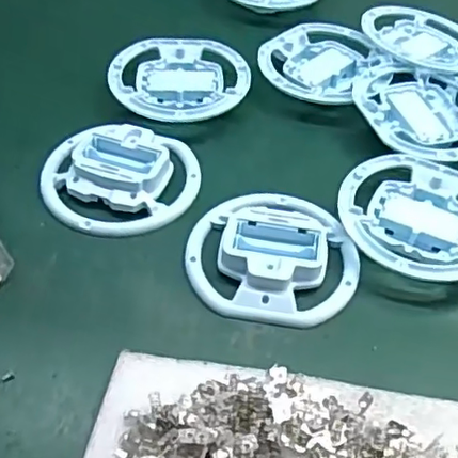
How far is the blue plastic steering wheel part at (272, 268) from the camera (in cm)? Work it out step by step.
Edge pixels: (184, 259), (359, 259)
Physical size ≈ 10.7 cm
Size in pixels = 359 - 184 = 175 px
Focal length ≈ 660 px
Distance from the camera = focal length × physical size / size in pixels = 660 × 10.7 / 175 = 40.4 cm
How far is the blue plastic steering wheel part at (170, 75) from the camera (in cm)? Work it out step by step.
Edge pixels: (106, 79), (250, 79)
Physical size ≈ 11.1 cm
Size in pixels = 250 - 106 = 144 px
Distance from the camera = focal length × physical size / size in pixels = 660 × 11.1 / 144 = 50.9 cm
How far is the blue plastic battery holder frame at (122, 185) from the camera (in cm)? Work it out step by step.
Edge pixels: (39, 180), (201, 180)
Physical size ≈ 10.7 cm
Size in pixels = 201 - 39 = 162 px
Distance from the camera = focal length × physical size / size in pixels = 660 × 10.7 / 162 = 43.6 cm
